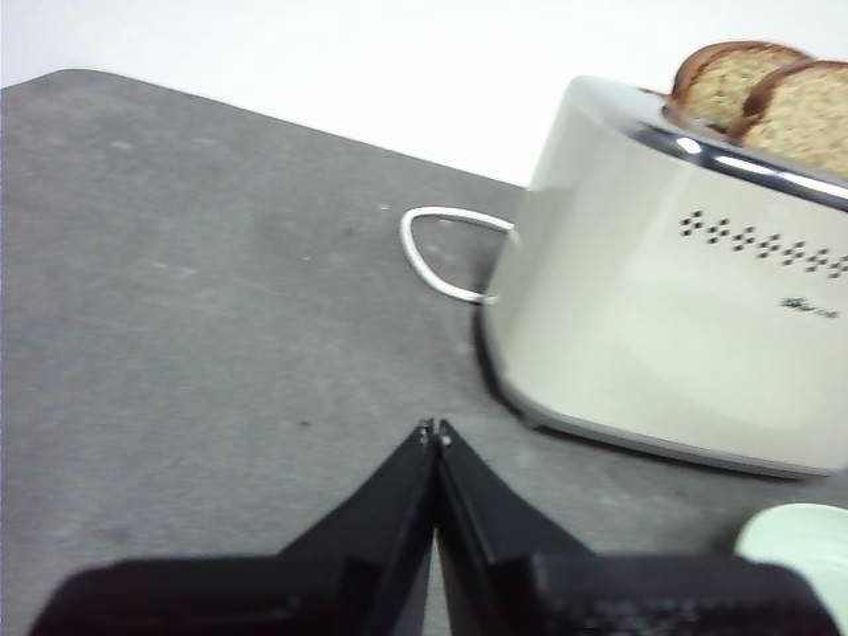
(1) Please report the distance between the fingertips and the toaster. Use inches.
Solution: 8.2 inches.
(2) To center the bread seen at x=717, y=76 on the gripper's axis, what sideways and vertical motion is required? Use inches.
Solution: Right by 6.5 inches, up by 3.2 inches.
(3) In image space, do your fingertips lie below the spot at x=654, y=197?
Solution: Yes.
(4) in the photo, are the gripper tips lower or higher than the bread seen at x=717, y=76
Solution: Lower.
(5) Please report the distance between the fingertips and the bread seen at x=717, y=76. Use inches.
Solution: 12.6 inches.
